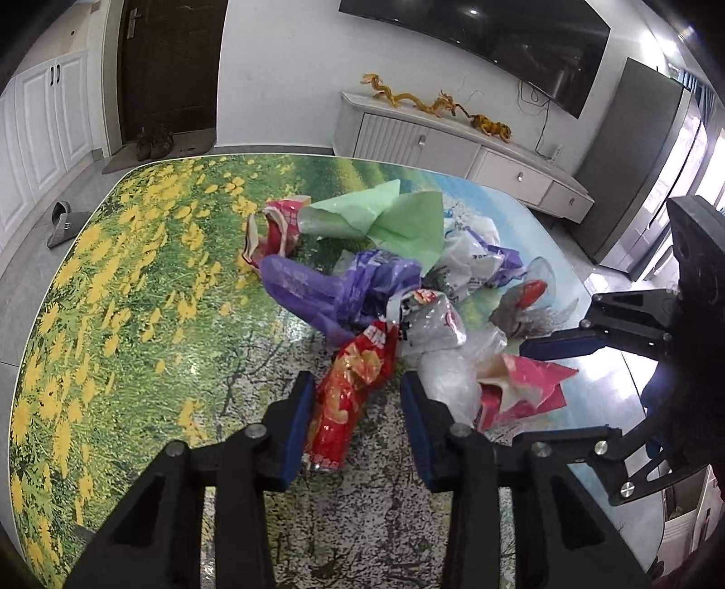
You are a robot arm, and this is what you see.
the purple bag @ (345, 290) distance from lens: 13.1 cm
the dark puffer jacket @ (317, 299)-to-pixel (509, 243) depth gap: Not visible
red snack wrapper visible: Yes
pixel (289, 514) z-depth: 9.6 cm
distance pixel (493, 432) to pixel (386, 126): 113.1 cm
